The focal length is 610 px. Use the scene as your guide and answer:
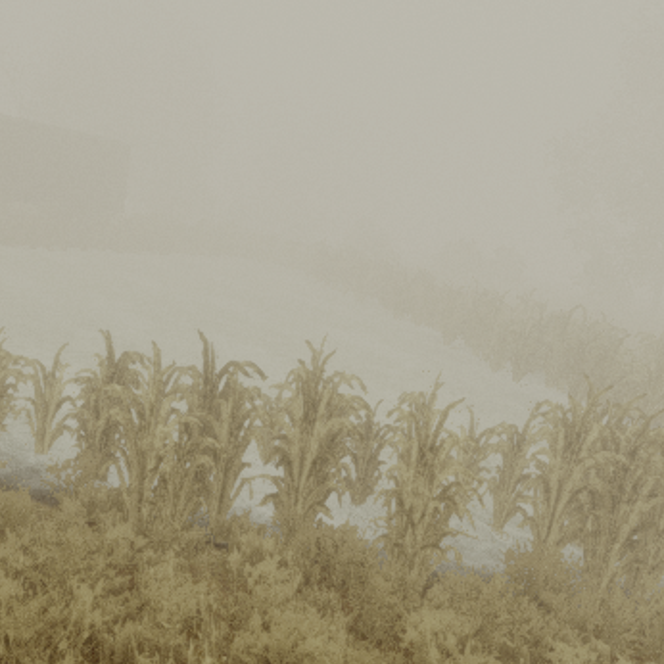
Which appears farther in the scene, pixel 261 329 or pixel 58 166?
pixel 58 166

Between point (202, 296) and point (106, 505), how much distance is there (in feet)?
59.3

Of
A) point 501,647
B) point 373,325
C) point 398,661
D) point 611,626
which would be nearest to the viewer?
point 398,661

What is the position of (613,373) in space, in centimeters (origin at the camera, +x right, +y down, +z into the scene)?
(572, 93, 1376)

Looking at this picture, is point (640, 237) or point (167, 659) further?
point (640, 237)

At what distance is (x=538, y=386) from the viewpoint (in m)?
16.5

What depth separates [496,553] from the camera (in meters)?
7.15

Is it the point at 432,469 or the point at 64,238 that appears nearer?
the point at 432,469

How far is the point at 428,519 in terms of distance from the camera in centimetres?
567

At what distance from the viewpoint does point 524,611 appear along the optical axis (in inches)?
206

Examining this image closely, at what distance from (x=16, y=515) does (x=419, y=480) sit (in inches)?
139

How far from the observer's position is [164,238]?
109 feet

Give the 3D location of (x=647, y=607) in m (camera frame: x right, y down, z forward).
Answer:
(2.66, 2.38, 5.55)

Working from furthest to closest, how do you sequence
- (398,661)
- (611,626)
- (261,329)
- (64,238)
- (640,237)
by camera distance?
(640,237)
(64,238)
(261,329)
(611,626)
(398,661)

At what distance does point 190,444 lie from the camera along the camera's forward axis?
553 cm

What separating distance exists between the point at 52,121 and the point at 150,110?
7.48 meters

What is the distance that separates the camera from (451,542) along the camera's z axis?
7165 millimetres

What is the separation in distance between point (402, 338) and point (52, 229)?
17360 mm
